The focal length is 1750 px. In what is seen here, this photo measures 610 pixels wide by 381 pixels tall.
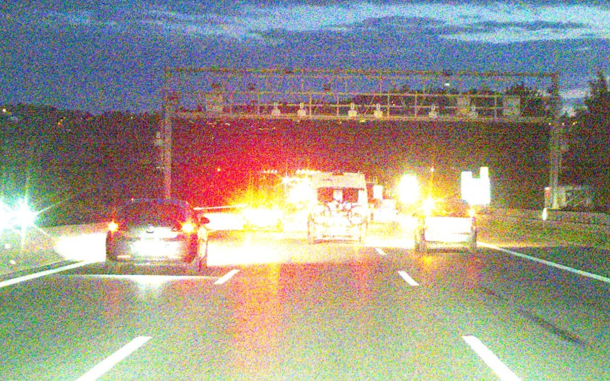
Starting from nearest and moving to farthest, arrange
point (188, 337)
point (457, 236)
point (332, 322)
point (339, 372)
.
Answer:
1. point (339, 372)
2. point (188, 337)
3. point (332, 322)
4. point (457, 236)

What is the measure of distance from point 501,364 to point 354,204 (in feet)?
136

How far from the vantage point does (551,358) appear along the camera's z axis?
16.4m

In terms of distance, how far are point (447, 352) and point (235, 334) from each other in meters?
2.91

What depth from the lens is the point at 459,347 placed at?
17523 millimetres

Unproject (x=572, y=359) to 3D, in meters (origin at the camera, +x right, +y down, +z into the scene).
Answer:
(2.50, 1.58, 16.30)

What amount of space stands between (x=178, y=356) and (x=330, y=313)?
6.23m

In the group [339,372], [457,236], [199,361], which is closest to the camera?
[339,372]

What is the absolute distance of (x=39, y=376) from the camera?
14460 mm

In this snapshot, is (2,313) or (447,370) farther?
(2,313)

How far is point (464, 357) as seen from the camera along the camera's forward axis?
16503 mm

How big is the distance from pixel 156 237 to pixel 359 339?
1438cm

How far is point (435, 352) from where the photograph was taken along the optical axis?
55.1ft

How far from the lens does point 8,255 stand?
3250cm

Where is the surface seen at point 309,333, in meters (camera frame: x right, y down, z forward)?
(0.04, 1.55, 18.99)

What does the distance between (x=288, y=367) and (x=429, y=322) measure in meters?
5.78

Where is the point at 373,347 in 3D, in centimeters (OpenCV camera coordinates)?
(68, 156, 1741)

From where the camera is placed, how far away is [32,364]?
50.7 feet

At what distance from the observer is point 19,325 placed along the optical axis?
65.8ft

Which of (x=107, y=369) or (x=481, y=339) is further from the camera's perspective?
(x=481, y=339)

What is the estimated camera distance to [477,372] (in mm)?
15010

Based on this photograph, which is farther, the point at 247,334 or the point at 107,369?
the point at 247,334

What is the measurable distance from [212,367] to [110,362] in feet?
3.14
